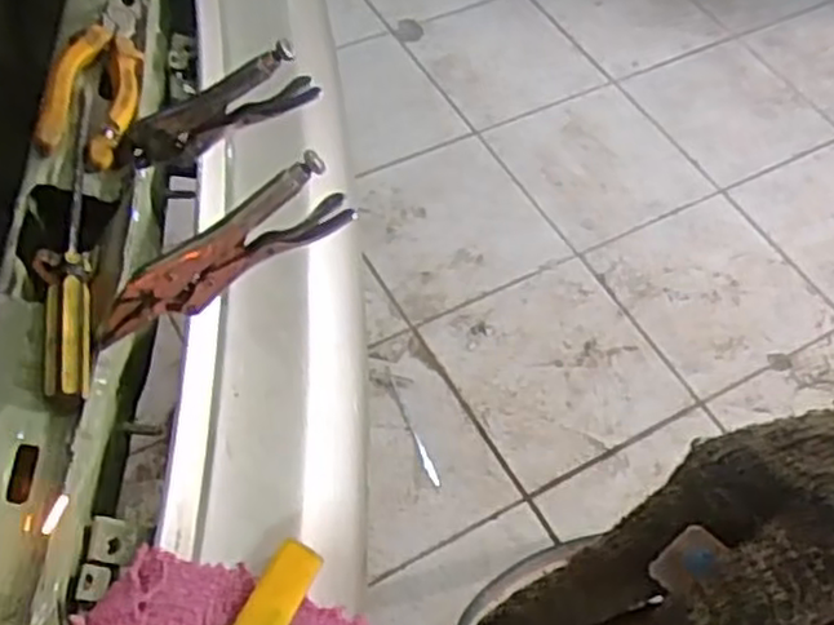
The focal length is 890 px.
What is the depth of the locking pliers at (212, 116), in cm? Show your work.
Opposite edges: (115, 159), (293, 57)
True size across the line of sight ≈ 11.9 cm
Apparent size = √((293 − 115)² + (159 − 57)²) = 205 px
Depth = focal length × true size / apparent size = 890 × 11.9 / 205 = 51.7 cm
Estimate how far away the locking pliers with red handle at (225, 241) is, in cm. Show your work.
Opposite edges: (99, 330), (325, 170)
True size across the line of sight ≈ 13.6 cm
Apparent size = √((325 − 99)² + (330 − 170)²) = 277 px
Depth = focal length × true size / apparent size = 890 × 13.6 / 277 = 43.7 cm
